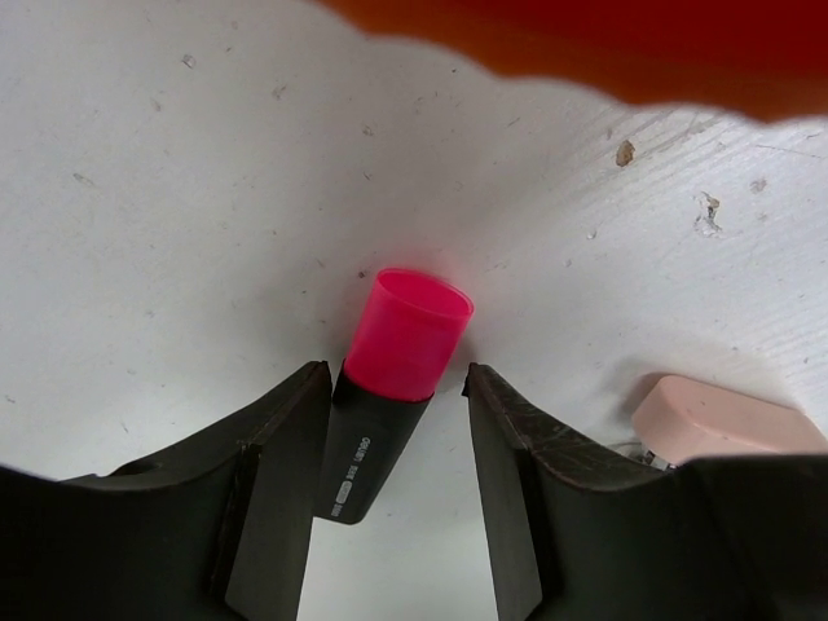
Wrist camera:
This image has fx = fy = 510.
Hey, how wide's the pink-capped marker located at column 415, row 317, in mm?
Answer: 26 millimeters
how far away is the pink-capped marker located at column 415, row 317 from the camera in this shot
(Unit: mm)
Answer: 124 millimeters
